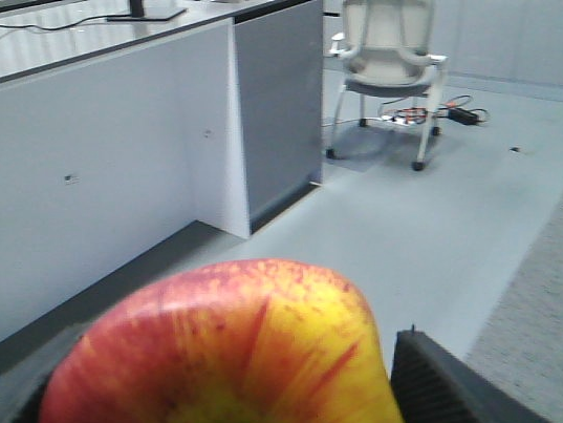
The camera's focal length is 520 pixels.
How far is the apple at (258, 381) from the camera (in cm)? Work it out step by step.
True size ≈ 5.9 cm
Opposite edges: (49, 381), (388, 381)
Apparent size = 388 − 49 = 339 px
Distance from the camera = focal length × true size / apparent size = 520 × 5.9 / 339 = 9.1 cm
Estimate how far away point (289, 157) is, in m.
2.36
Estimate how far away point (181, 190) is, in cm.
231.2
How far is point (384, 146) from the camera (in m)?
3.02
